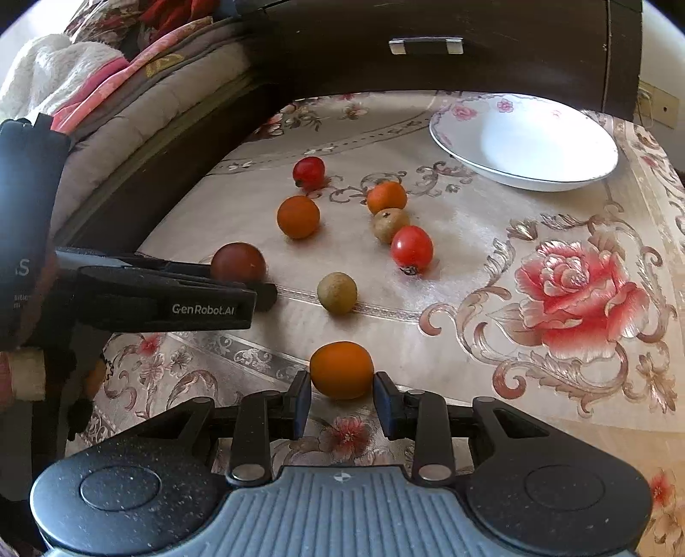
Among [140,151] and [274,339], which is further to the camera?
[140,151]

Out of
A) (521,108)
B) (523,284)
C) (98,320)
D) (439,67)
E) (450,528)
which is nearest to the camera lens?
(450,528)

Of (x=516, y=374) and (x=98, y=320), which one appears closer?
(x=98, y=320)

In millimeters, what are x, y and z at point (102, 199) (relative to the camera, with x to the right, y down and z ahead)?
(-297, -125, 291)

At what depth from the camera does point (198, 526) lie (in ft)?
0.126

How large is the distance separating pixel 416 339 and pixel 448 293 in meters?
0.038

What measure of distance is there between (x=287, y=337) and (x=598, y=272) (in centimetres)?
22.0

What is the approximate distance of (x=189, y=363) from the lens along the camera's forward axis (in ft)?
0.694

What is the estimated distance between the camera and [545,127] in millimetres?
252

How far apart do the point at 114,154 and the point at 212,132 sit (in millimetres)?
163

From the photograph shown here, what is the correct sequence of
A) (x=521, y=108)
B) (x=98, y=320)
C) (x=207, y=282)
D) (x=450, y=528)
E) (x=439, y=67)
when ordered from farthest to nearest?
(x=439, y=67) → (x=521, y=108) → (x=207, y=282) → (x=98, y=320) → (x=450, y=528)

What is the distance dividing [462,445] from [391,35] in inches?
17.38

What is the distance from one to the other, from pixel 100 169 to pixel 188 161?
13.4 cm

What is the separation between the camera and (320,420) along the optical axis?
0.549 feet

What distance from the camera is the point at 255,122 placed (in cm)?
44.8

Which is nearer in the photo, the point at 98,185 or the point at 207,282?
the point at 207,282

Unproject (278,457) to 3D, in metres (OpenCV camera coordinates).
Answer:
(-0.037, 0.087, 0.160)

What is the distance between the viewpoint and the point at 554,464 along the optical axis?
1.98 inches

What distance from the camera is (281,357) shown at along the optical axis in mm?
199

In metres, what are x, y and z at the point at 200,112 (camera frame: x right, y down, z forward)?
(-0.217, -0.286, 0.380)

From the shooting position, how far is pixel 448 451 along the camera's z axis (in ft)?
0.209

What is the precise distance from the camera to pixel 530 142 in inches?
9.98

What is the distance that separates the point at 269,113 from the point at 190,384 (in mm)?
451
